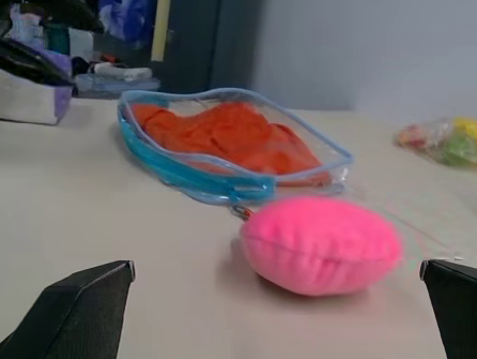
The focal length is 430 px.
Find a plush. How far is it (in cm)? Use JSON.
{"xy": [314, 245], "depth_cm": 22.6}
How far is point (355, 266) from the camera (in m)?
0.232
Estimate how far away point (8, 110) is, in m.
0.455
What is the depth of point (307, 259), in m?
0.226
